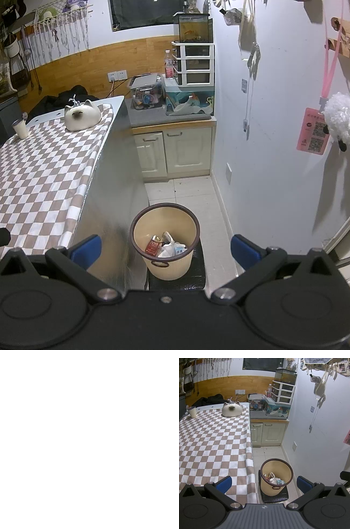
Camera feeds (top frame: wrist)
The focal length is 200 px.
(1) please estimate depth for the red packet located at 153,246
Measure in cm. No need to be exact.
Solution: 81
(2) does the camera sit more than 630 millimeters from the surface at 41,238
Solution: No
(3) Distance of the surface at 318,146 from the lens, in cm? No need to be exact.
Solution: 35
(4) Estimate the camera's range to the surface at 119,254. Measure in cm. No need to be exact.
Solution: 64
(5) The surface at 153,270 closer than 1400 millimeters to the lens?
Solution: Yes
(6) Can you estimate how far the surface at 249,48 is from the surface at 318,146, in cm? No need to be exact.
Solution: 48
